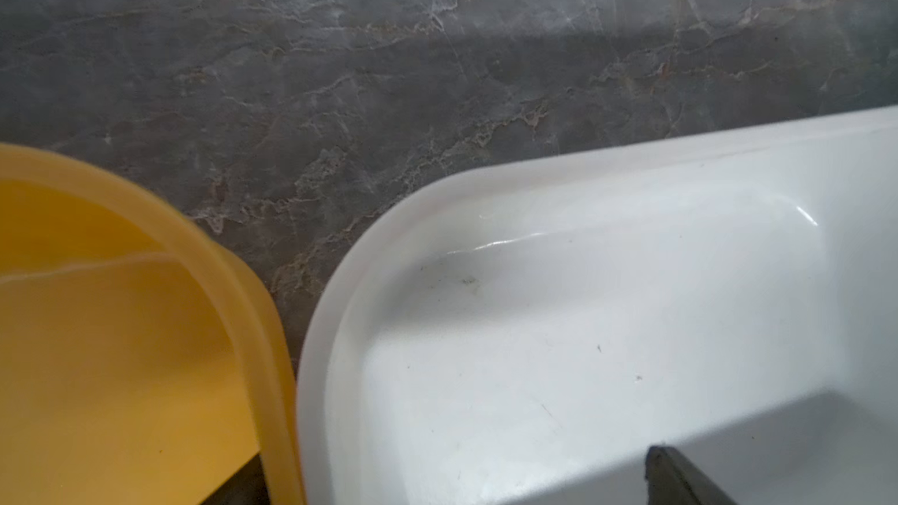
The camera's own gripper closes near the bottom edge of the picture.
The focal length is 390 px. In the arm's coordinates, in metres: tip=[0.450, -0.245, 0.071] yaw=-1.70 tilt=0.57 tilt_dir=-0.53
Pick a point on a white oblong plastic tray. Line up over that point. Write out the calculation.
White oblong plastic tray: at (742, 295)
Where the gripper would land: (426, 404)
Offset right in the picture ≈ 0.148 m
Offset up in the picture ≈ 0.036 m
Picture right, in the arm's axes = (cos(yaw), sin(yaw)) = (cos(-1.70), sin(-1.70)) = (-0.129, -0.992)
Picture up, in the arm's axes = (-sin(yaw), cos(yaw)) = (0.992, -0.129)
Move = offset right × picture right + offset up × picture up = 0.148 × (-0.129, -0.992) + 0.036 × (0.992, -0.129) = (0.017, -0.151) m
Target = tip + move = (0.450, -0.245) + (0.017, -0.151) = (0.467, -0.396) m
Distance to move = √(0.017² + (-0.151)²) = 0.152 m
Lined up already (within 0.02 m)? 0.152 ≥ 0.02, so no
